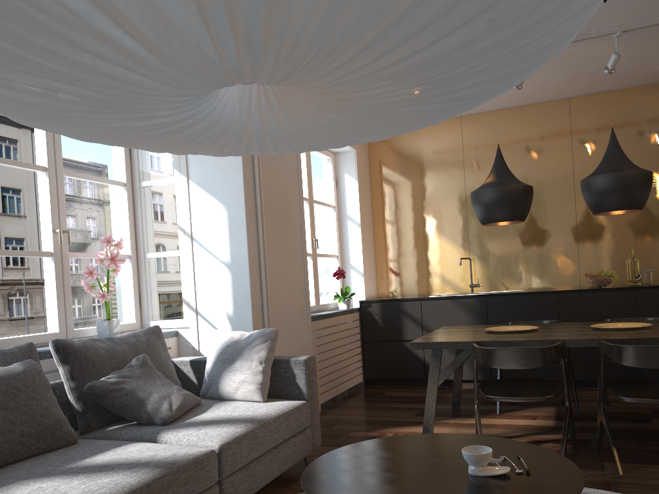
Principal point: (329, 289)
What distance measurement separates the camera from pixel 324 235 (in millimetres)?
19583

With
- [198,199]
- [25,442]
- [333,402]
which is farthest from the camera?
[333,402]

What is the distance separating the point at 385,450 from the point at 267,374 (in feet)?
4.58

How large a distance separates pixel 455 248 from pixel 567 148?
1477 mm

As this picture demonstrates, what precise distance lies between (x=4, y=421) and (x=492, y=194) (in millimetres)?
2987

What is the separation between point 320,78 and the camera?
3.44 feet

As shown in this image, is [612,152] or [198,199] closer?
[612,152]

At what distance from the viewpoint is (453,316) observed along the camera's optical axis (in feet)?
18.1

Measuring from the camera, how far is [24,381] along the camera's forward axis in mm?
2429

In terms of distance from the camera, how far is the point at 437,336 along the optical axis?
3.84 meters

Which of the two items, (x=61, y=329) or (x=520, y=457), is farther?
(x=61, y=329)

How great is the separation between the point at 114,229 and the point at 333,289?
9333 mm

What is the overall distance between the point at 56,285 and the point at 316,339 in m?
2.11

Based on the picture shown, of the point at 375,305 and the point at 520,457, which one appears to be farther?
the point at 375,305

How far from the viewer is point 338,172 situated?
20.2 ft

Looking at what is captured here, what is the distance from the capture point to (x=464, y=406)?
4669 millimetres

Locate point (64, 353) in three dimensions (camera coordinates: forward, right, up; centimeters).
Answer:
(286, -133, -32)

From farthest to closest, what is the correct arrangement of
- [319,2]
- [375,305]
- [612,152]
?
[375,305]
[612,152]
[319,2]

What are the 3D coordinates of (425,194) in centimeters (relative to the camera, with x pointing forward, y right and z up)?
(628, 106, 105)

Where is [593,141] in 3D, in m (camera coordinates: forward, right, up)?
(5.63, 2.61, 1.47)

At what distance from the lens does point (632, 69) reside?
16.4ft

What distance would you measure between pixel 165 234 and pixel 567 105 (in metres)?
46.1

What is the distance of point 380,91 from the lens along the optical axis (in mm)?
1133
